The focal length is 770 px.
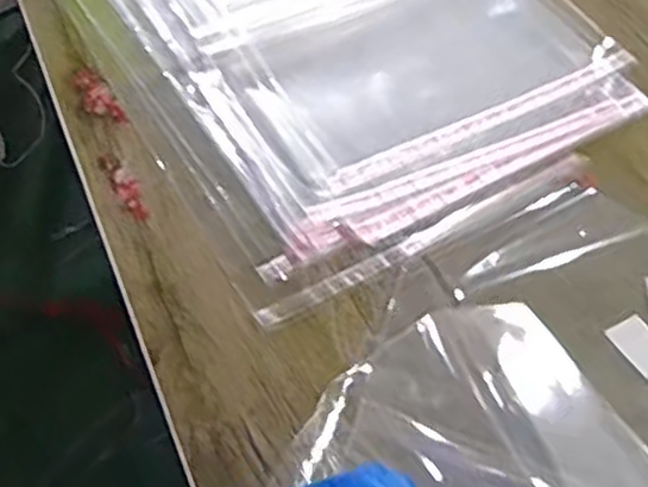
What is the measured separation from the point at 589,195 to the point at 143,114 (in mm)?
355

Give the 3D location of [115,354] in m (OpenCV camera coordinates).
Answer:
(-0.271, 0.144, 0.985)

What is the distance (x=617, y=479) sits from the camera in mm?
492

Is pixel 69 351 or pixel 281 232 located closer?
pixel 281 232

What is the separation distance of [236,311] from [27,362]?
1.755 feet

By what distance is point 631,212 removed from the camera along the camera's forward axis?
0.629 metres

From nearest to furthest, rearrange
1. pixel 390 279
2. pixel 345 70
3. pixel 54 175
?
pixel 390 279 < pixel 345 70 < pixel 54 175

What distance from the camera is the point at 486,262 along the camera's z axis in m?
0.589

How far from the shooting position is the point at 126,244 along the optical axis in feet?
1.819

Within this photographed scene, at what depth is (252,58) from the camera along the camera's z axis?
0.663 m

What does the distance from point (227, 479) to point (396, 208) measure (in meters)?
0.238

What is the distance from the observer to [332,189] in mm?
603

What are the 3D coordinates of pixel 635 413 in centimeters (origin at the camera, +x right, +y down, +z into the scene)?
(19.6, 10.6, 55.7)

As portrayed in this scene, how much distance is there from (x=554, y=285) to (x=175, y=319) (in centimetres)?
27.0

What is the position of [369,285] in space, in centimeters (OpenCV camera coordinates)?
(2.9, 2.8, 57.0)

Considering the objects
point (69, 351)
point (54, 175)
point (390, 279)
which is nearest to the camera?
point (390, 279)

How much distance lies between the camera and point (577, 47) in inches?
28.48

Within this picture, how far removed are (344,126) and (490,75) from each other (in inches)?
5.73

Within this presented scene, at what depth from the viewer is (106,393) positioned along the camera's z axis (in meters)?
0.975

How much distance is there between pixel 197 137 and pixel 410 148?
0.172 m

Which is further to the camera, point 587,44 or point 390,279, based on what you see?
point 587,44

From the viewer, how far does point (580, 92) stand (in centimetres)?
69.1

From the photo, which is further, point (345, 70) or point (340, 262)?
point (345, 70)
